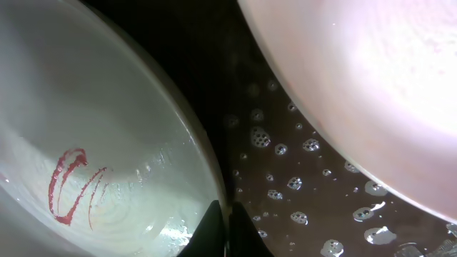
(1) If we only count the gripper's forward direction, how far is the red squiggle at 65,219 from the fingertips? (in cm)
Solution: Roughly 3.0 centimetres ahead of the tips.
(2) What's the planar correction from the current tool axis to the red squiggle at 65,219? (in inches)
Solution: Shift 3.8 inches left and 1.4 inches down.
